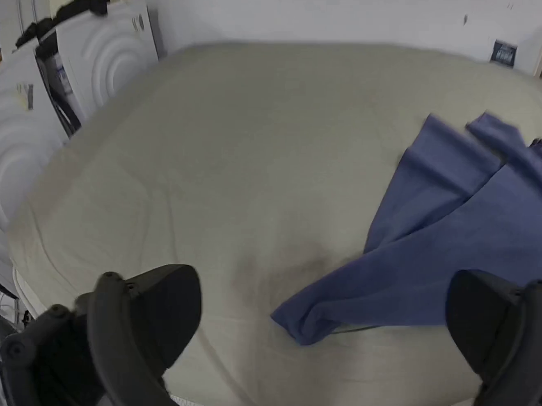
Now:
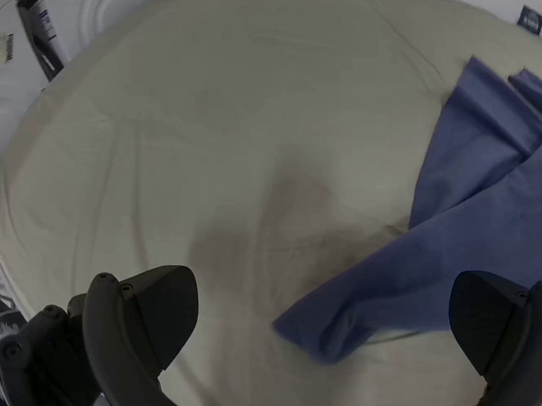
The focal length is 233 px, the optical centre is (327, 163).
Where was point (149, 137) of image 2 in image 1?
[179, 198]
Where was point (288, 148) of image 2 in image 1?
[280, 207]
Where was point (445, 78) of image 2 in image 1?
[403, 137]
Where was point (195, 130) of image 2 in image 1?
[213, 194]
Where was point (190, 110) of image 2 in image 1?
[208, 179]
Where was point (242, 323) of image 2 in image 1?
[251, 319]
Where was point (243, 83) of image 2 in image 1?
[246, 157]
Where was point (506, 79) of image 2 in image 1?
[463, 128]
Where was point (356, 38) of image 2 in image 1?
[332, 112]
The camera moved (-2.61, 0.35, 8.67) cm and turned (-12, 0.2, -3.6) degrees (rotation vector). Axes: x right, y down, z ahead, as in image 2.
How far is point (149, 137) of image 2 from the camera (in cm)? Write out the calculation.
Match in image 1: (179, 198)
Lens distortion: too large to triangulate
Depth by eye ~ 18.6 cm
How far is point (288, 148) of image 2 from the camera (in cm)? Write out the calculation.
Match in image 1: (280, 207)
Lens distortion: small
With the camera's turn undone = (280, 207) rotated by (12, -0.2, 3.6) degrees = (279, 155)
Disparity in x = 279 - 288 = -9 px, too small to triangulate
Depth by eye ~ 18.6 cm
